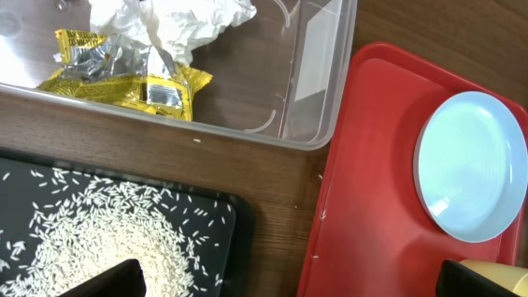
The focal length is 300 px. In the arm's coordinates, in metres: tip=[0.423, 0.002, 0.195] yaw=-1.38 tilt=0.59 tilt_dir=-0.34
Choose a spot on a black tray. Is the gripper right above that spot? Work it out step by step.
Black tray: pixel (17, 191)
Where the gripper would land: (223, 211)
Gap right in the image ≈ -0.159 m
Gap up in the image ≈ 0.020 m
Image right, in the arm's axes = (cos(yaw), sin(yaw)) = (cos(-1.38), sin(-1.38)) = (0.190, -0.982)
Image up, in the arm's axes = (-sin(yaw), cos(yaw)) = (0.982, 0.190)
Move = gap right × image right + gap up × image up = -0.159 × (0.190, -0.982) + 0.020 × (0.982, 0.190) = (-0.011, 0.160) m
Goal = tip + move = (0.423, 0.002) + (-0.011, 0.160) = (0.412, 0.162) m
Length of the move = √((-0.011)² + 0.160²) = 0.160 m
Lined up (within 0.02 m)? 0.160 ≥ 0.02, so no
